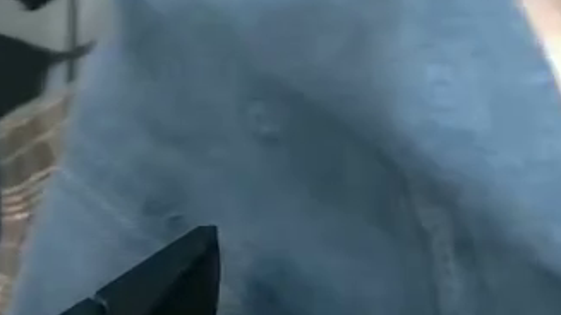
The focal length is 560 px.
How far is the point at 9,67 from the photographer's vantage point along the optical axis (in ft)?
8.033

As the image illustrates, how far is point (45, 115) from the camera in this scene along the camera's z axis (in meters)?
0.956

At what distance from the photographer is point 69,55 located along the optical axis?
2503mm

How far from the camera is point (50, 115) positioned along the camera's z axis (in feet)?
3.116
